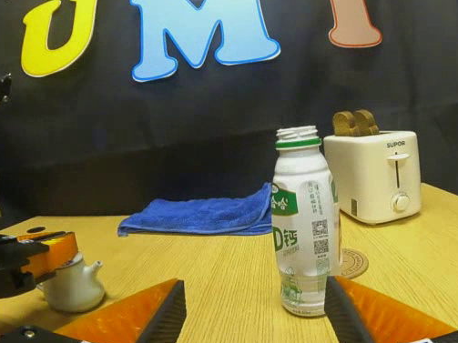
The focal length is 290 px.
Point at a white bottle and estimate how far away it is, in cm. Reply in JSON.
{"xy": [307, 216], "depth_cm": 22.0}
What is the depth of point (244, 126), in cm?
63.7
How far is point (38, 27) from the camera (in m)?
0.61
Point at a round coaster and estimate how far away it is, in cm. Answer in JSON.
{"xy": [355, 263], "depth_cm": 32.1}
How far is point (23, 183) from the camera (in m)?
0.66
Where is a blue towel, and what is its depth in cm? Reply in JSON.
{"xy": [201, 216], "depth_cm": 53.6}
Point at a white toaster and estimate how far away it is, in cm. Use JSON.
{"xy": [375, 170], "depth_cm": 42.3}
